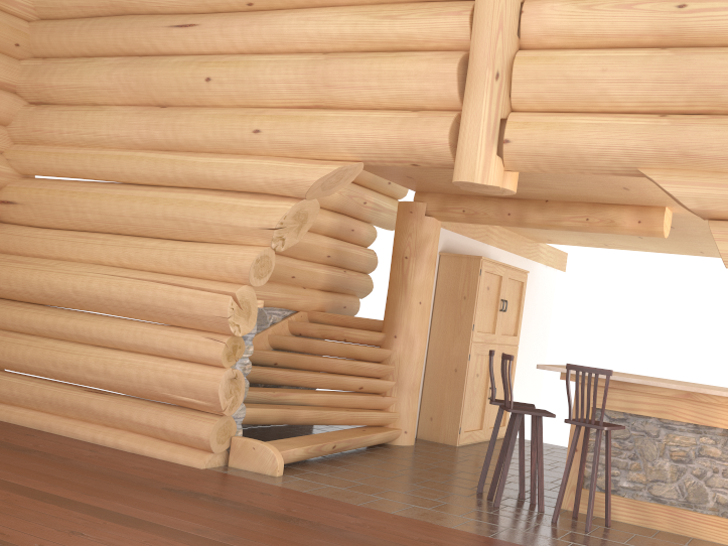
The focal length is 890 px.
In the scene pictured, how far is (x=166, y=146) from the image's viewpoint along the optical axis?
8.40m

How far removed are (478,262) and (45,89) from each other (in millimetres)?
5309

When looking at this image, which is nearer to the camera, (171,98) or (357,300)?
(171,98)

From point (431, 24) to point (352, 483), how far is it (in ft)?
13.0

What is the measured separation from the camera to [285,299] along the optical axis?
10.7 meters

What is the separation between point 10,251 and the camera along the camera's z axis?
9.37 meters

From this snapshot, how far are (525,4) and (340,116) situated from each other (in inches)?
67.8

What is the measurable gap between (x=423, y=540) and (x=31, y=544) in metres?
2.55

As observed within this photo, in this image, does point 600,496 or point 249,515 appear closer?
point 249,515

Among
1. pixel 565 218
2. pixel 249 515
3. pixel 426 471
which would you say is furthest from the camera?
pixel 565 218

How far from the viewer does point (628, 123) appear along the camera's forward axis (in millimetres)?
6279

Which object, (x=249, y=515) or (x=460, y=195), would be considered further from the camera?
(x=460, y=195)

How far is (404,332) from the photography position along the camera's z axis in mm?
10645

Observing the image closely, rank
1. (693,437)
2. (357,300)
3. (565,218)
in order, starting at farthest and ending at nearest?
1. (357,300)
2. (565,218)
3. (693,437)

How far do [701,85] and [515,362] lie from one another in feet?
23.0

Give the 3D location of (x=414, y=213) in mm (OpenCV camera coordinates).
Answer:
(604, -713, 10686)

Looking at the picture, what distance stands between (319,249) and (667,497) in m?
5.34

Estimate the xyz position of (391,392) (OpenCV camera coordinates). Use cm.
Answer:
(33, 142, 1058)

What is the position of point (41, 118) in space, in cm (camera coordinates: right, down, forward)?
(-320, -153, 915)

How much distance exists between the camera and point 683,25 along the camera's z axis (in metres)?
6.23

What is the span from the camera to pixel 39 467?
701 centimetres

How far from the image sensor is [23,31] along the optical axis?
934cm

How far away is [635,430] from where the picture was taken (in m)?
7.67
